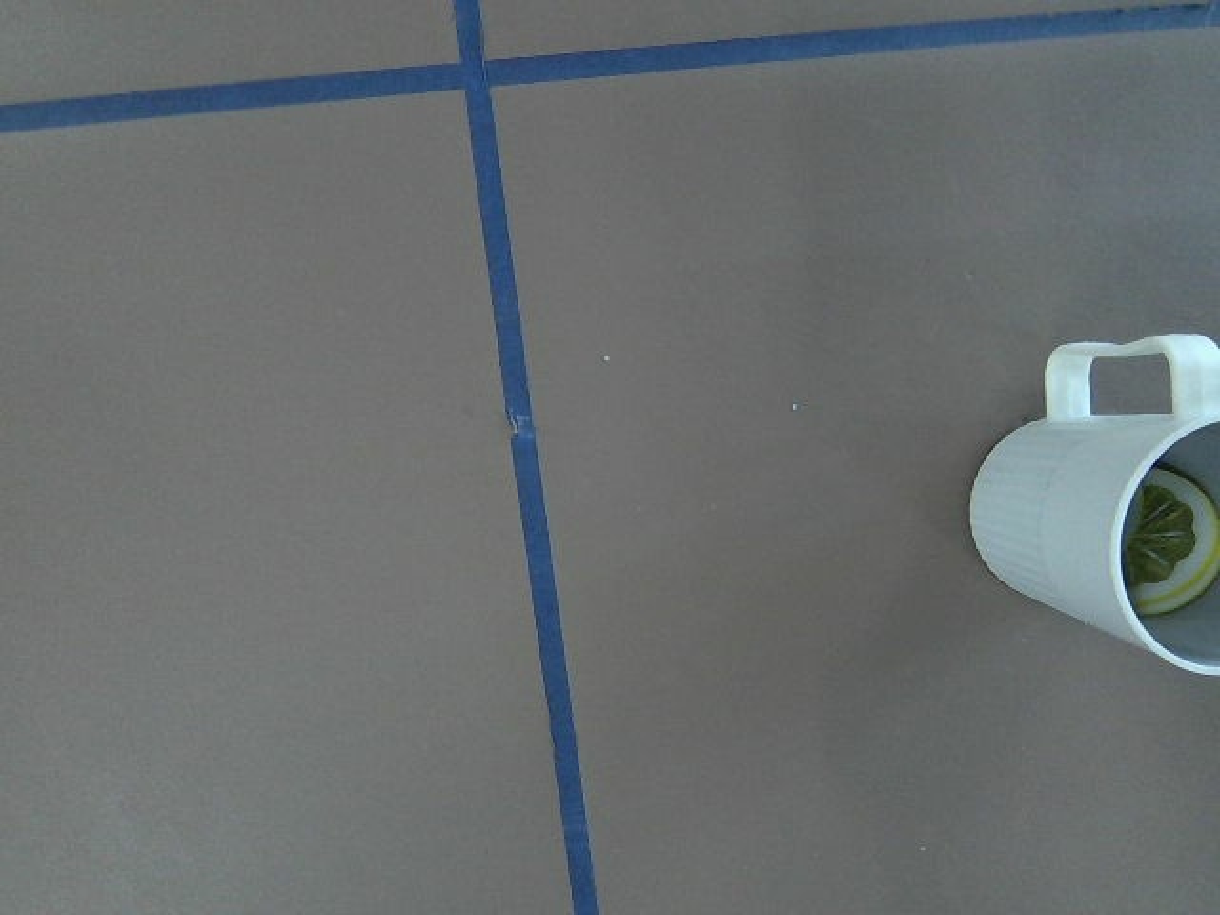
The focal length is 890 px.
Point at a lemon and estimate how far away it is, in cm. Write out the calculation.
Pixel: (1167, 544)
Opposite edges: (1172, 469), (1172, 612)
Size in the image = 612 - 469 = 143 px
Real size ≈ 5.4 cm
Depth = focal length · real size / size in the image = 890 · 5.4 / 143 = 33.6 cm
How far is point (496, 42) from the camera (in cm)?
33.1
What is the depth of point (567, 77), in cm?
33.5
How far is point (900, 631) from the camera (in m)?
0.364
